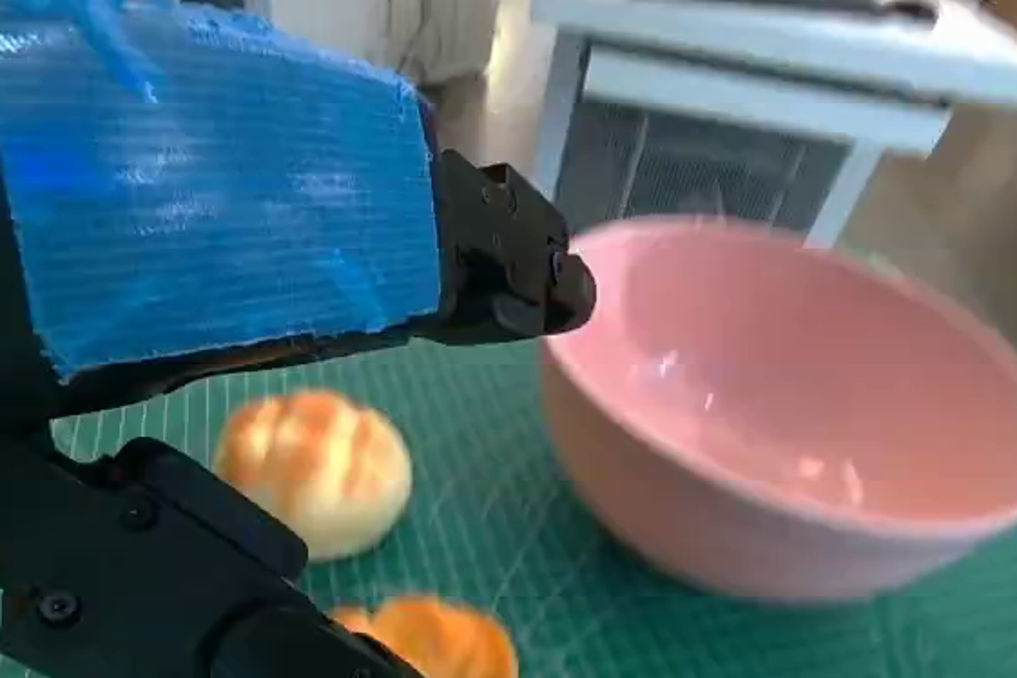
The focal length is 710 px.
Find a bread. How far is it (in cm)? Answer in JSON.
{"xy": [314, 457], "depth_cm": 27.2}
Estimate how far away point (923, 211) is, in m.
2.458
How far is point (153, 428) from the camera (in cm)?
33.1
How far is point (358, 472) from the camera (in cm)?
27.8
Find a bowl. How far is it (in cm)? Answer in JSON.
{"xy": [782, 417], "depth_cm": 34.6}
